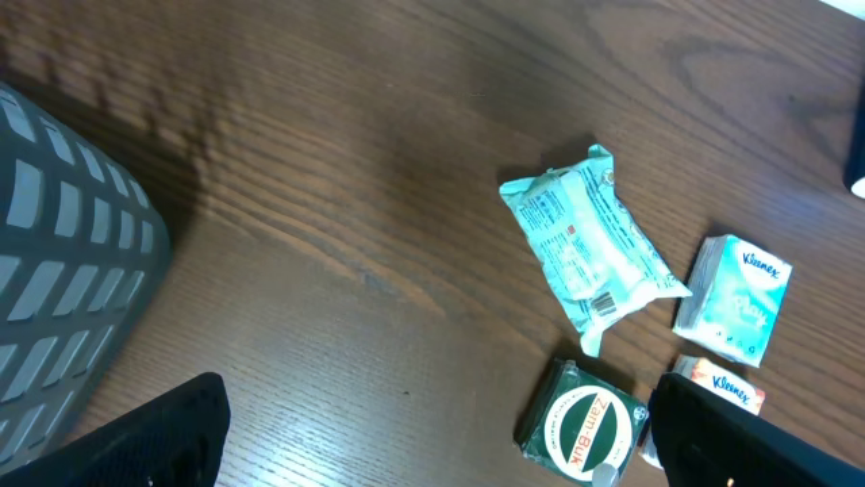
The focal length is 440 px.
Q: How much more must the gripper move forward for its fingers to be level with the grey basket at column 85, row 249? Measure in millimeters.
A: Roughly 89 mm.
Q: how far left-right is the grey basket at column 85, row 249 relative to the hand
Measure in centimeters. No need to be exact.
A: My estimate is 14 cm to the left.
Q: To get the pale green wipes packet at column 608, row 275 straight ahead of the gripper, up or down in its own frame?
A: Move down.
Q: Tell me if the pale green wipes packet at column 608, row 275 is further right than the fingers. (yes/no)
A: yes
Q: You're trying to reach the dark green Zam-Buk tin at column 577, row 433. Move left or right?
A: Right, that's it.
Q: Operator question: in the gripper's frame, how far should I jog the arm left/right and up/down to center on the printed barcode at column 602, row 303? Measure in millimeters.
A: The in-plane displacement from the gripper axis to the printed barcode at column 602, row 303 amounts to 104 mm to the right and 81 mm down.
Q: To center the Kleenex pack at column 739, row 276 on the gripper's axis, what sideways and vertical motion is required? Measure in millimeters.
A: Aligning the claw with the Kleenex pack at column 739, row 276 in the gripper's own frame takes 200 mm to the right and 73 mm down.
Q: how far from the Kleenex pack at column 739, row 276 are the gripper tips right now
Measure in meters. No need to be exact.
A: Distance is 0.28 m.
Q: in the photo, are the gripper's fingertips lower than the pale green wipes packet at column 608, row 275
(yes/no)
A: Yes.
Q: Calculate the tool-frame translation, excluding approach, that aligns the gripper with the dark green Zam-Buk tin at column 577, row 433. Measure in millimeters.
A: It's 87 mm to the right and 149 mm down in the gripper's frame.
